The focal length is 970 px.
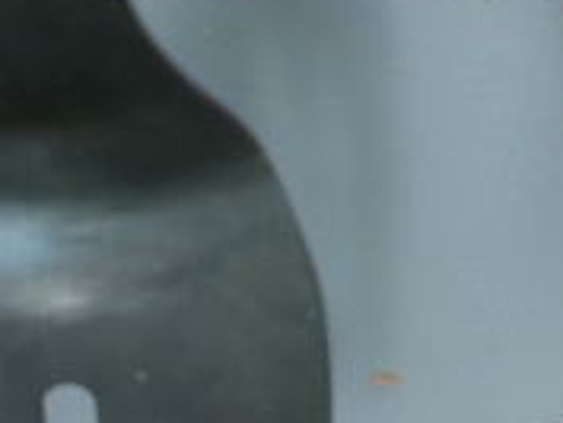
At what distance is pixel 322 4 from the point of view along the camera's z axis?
0.183 metres

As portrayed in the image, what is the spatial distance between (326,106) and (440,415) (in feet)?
0.277

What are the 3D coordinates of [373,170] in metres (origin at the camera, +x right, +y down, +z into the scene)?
(0.019, -0.009, 0.201)

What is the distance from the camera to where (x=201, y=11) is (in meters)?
0.179

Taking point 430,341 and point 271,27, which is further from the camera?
point 430,341

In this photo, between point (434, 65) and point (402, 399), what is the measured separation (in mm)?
80

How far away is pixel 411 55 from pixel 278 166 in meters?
0.034

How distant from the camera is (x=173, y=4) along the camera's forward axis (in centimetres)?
17.7

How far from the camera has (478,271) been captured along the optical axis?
0.217 metres

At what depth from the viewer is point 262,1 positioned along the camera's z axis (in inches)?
7.11

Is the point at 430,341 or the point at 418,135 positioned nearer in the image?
the point at 418,135

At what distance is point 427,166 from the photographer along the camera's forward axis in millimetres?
203

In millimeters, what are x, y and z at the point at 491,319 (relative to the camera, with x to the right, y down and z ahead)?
(47, 24, 224)

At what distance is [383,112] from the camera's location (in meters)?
0.196

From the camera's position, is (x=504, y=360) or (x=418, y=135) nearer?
(x=418, y=135)

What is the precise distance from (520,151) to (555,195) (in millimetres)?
14

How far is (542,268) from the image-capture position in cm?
22.1

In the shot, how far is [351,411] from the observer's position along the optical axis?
227 millimetres

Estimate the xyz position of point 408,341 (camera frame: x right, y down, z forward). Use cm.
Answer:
(2.9, 2.9, 22.2)

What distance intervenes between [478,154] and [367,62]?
0.107 ft

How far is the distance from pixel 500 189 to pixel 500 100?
2.0cm
